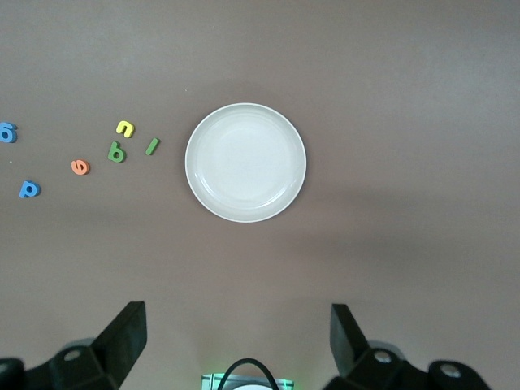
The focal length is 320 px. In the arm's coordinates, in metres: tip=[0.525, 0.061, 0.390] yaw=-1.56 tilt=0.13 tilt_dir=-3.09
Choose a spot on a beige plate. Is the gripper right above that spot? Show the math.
Beige plate: at (245, 162)
Spot straight below the gripper: (252, 175)
Error right in the image ≈ -0.010 m
Error up in the image ≈ 0.022 m
Image right, in the arm's axes = (cos(yaw), sin(yaw)) = (cos(-1.56), sin(-1.56)) = (0.011, -1.000)
Image up, in the arm's axes = (-sin(yaw), cos(yaw)) = (1.000, 0.011)
Move = error right * image right + error up * image up = -0.010 * (0.011, -1.000) + 0.022 * (1.000, 0.011) = (0.022, 0.010) m
New position = tip + move = (0.525, 0.061) + (0.022, 0.010) = (0.547, 0.071) m
Distance to move = sqrt(0.022^2 + 0.010^2) = 0.024 m
Lined up (within 0.02 m)? 0.024 >= 0.02, so no
